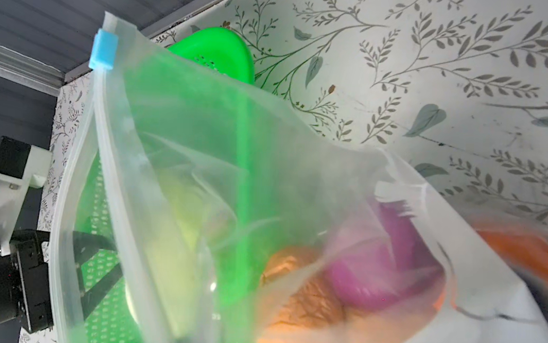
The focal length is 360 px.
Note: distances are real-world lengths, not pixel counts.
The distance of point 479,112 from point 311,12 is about 189 millimeters.
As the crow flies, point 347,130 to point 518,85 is 121 millimeters.
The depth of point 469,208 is 298 millimeters.
